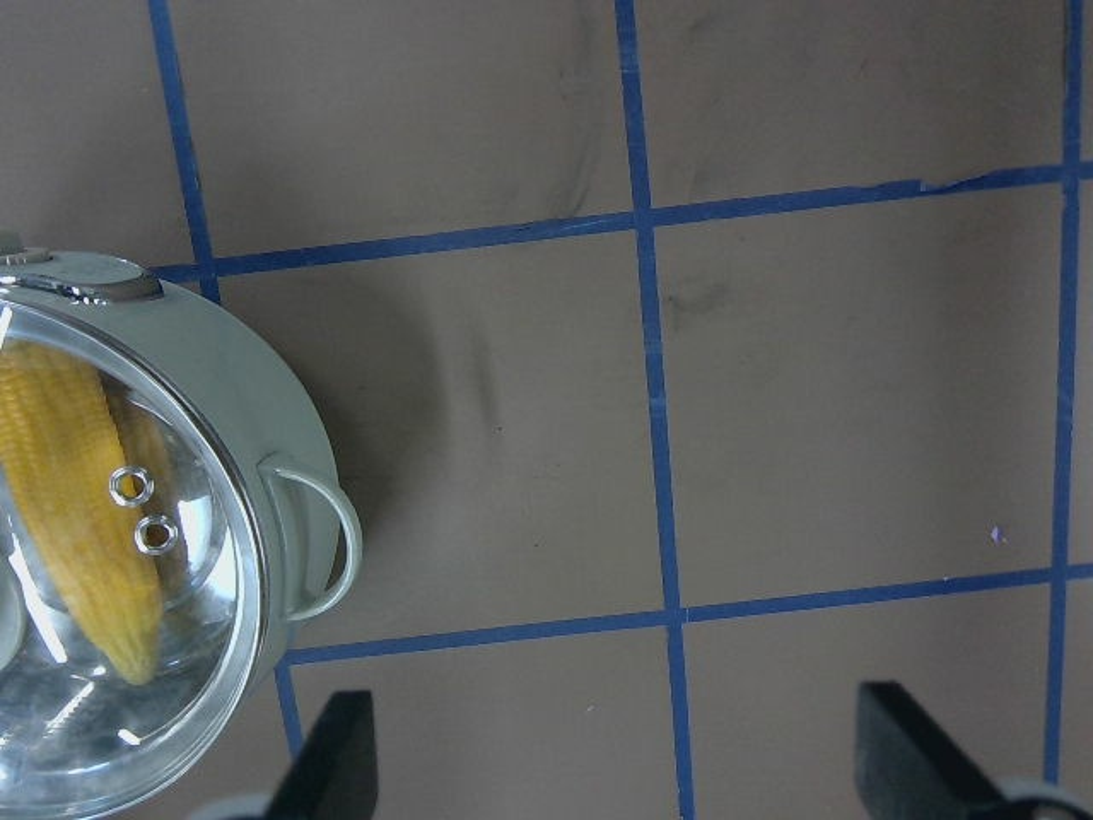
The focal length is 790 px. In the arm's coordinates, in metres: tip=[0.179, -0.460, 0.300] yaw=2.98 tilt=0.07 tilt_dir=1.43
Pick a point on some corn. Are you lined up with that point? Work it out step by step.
Corn: at (62, 453)
Where the gripper would land: (571, 426)
Gap right in the image ~ -0.240 m
Gap up in the image ~ 0.008 m (measured in the arm's xy plane; from this camera angle, the point appears below the landing spot)
Image right, in the arm's axes = (cos(yaw), sin(yaw)) = (cos(2.98), sin(2.98)) = (-0.987, 0.161)
Image up, in the arm's axes = (-sin(yaw), cos(yaw)) = (-0.161, -0.987)
Move = gap right * image right + gap up * image up = -0.240 * (-0.987, 0.161) + 0.008 * (-0.161, -0.987) = (0.236, -0.047) m
New position = tip + move = (0.179, -0.460) + (0.236, -0.047) = (0.415, -0.507) m
Distance to move = sqrt(0.236**2 + (-0.047)**2) = 0.241 m
Lined up (within 0.02 m)? 0.241 >= 0.02, so no
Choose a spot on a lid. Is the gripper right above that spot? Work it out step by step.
Lid: at (130, 573)
Where the gripper would land: (571, 426)
Gap right in the image ~ -0.220 m
Gap up in the image ~ -0.055 m
Image right, in the arm's axes = (cos(yaw), sin(yaw)) = (cos(2.98), sin(2.98)) = (-0.987, 0.161)
Image up, in the arm's axes = (-sin(yaw), cos(yaw)) = (-0.161, -0.987)
Move = gap right * image right + gap up * image up = -0.220 * (-0.987, 0.161) + (-0.055) * (-0.161, -0.987) = (0.226, 0.019) m
New position = tip + move = (0.179, -0.460) + (0.226, 0.019) = (0.405, -0.441) m
Distance to move = sqrt(0.226**2 + 0.019**2) = 0.227 m
Lined up (within 0.02 m)? 0.227 >= 0.02, so no
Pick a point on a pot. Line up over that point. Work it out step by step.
Pot: at (176, 508)
Where the gripper would land: (571, 426)
Gap right in the image ~ -0.201 m
Gap up in the image ~ -0.027 m
Image right, in the arm's axes = (cos(yaw), sin(yaw)) = (cos(2.98), sin(2.98)) = (-0.987, 0.161)
Image up, in the arm's axes = (-sin(yaw), cos(yaw)) = (-0.161, -0.987)
Move = gap right * image right + gap up * image up = -0.201 * (-0.987, 0.161) + (-0.027) * (-0.161, -0.987) = (0.203, -0.006) m
New position = tip + move = (0.179, -0.460) + (0.203, -0.006) = (0.382, -0.466) m
Distance to move = sqrt(0.203**2 + (-0.006)**2) = 0.203 m
Already lined up (within 0.02 m)? 0.203 >= 0.02, so no
